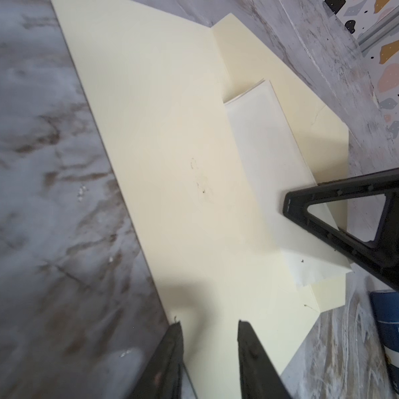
am i left of the letter at (268, 166)
=> yes
Figure out the distance from the fingertips to the pale yellow envelope at (171, 155). Write numbers in words.
=> eighty-five millimetres
how far do I still have to push forward to be even with the letter at (268, 166)
Write numbers in words.
=> eighty-eight millimetres
How much higher or lower than the tool line is the letter at (268, 166), as seen by the wrist camera? Write numbers in words.
=> forty-four millimetres up
